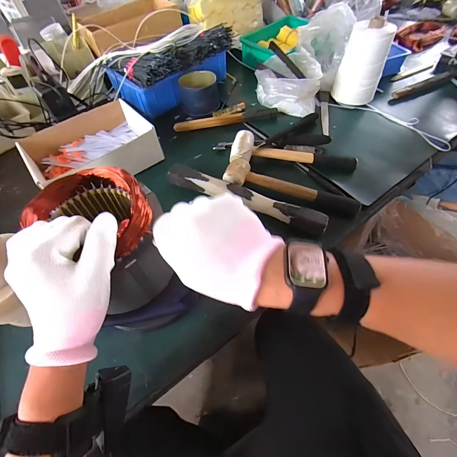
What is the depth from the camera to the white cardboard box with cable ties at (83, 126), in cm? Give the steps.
Edges: (30, 175), (154, 127)
True span across the view ≈ 28.8 cm
Span in pixels = √((154 - 30)² + (175 - 127)²) = 133 px
Focal length ≈ 260 px
Distance from the camera = focal length × true span / span in pixels = 260 × 28.8 / 133 = 56.3 cm
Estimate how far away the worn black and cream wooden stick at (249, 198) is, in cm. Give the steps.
Edges: (168, 172), (326, 226)
True span across the view ≈ 31.6 cm
Span in pixels = √((326 - 168)² + (226 - 172)²) = 167 px
Distance from the camera = focal length × true span / span in pixels = 260 × 31.6 / 167 = 49.2 cm
